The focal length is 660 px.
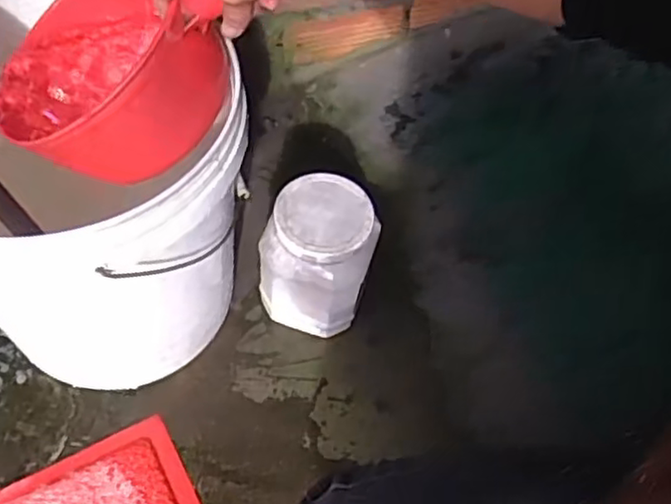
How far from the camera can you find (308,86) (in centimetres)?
101.0

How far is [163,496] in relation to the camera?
26.83 inches

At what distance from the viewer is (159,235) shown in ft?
1.650

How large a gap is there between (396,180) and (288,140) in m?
0.179

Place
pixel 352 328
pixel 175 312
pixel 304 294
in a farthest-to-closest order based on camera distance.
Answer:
pixel 352 328 > pixel 304 294 > pixel 175 312

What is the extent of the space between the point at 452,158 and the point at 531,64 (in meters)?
0.181

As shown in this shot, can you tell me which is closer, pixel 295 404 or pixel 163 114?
pixel 163 114

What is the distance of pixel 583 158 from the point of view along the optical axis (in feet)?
2.975

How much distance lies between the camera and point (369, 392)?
76.7 centimetres

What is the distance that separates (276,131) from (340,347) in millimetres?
361

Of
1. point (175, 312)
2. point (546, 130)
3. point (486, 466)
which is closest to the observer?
point (486, 466)

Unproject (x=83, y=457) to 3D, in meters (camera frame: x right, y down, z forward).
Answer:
(-0.267, 0.217, 0.697)

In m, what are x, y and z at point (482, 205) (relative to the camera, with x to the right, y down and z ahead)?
(0.198, -0.062, 0.899)

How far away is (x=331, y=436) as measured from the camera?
2.437 ft

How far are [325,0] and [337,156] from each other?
0.699 feet

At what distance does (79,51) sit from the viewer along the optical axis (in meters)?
0.581

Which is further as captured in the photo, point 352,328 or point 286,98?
point 286,98

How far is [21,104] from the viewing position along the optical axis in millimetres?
536

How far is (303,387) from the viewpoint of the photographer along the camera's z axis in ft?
2.532

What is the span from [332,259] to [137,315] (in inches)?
7.74

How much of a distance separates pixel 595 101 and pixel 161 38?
658 mm

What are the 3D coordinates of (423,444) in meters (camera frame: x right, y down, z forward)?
(0.097, 0.210, 0.728)

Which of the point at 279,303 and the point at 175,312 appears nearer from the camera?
the point at 175,312
